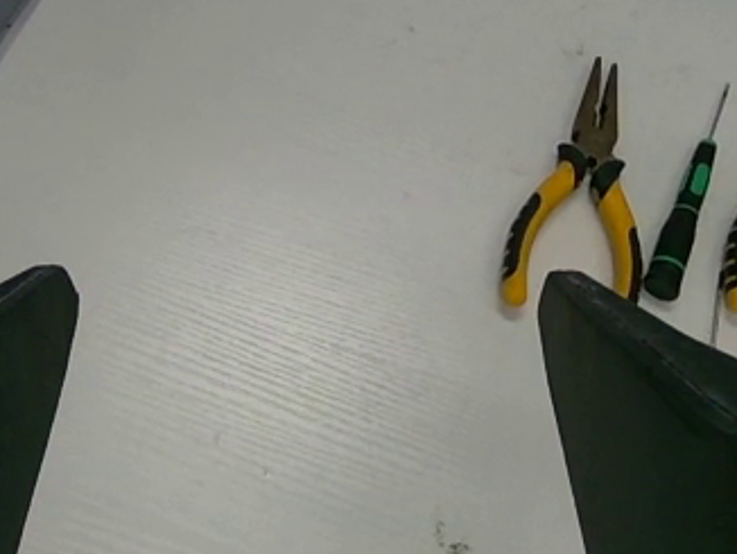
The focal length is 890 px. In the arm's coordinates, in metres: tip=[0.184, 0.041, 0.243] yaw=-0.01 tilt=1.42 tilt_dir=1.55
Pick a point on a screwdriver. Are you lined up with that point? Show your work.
Screwdriver: at (677, 238)
Where the gripper would land if lowered straight down: (269, 529)
Offset right in the picture: about 0.191 m
Offset up in the picture: about 0.136 m
Picture right, in the arm's axes = (cos(yaw), sin(yaw)) = (cos(-0.01), sin(-0.01)) = (1.000, -0.010)
Picture up, in the arm's axes = (-sin(yaw), cos(yaw)) = (0.010, 1.000)
Move = offset right * picture right + offset up * picture up = 0.191 * (1.000, -0.010) + 0.136 * (0.010, 1.000) = (0.192, 0.134) m
Goal = tip + move = (0.184, 0.041) + (0.192, 0.134) = (0.376, 0.175) m
Length of the move = sqrt(0.192^2 + 0.134^2) = 0.234 m
Lined up (within 0.02 m)? 0.234 >= 0.02, so no
